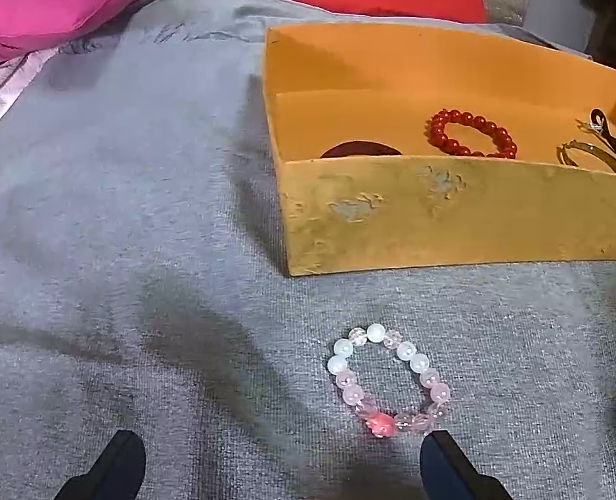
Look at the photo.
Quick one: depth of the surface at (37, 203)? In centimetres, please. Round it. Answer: 24 cm
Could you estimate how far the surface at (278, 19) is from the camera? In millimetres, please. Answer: 447 mm
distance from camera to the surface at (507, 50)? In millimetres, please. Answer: 286 mm
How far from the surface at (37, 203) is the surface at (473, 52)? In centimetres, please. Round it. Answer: 35 cm
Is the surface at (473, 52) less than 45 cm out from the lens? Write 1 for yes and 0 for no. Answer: 1
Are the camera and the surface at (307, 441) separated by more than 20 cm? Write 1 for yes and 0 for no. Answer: 0
